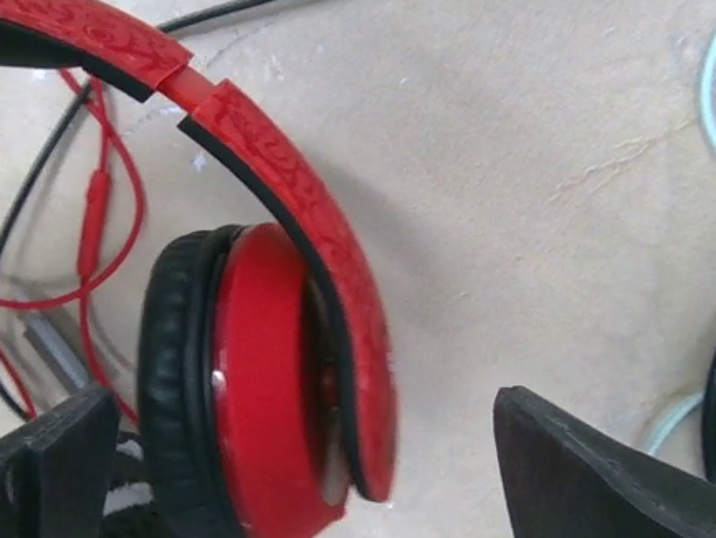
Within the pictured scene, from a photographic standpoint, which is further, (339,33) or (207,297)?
(339,33)

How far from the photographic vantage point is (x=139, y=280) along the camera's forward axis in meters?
0.283

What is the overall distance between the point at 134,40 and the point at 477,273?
0.164 metres

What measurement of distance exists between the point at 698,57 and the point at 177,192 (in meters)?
0.195

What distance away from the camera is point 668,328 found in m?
0.274

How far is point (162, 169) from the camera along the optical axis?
278 mm

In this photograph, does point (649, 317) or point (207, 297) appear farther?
point (649, 317)

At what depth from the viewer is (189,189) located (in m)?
0.278

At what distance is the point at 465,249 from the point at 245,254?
0.417 feet

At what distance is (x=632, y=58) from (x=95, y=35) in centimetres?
19.5

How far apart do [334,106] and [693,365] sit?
166mm

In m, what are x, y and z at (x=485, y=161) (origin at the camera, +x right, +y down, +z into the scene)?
(0.046, -0.039, 0.272)

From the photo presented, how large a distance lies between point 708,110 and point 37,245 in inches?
10.09

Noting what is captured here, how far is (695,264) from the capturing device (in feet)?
0.890

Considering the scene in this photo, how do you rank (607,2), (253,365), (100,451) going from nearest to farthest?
1. (100,451)
2. (253,365)
3. (607,2)

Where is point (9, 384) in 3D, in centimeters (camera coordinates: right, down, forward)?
(-14.7, 4.9, 29.0)

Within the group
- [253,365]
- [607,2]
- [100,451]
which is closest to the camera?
[100,451]

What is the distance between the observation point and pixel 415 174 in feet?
0.898

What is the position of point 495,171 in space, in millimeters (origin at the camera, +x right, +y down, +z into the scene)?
(50, -35, 272)

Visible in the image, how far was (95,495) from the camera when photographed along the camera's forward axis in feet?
0.423

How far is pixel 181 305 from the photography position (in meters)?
0.158

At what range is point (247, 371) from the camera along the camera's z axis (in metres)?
0.153
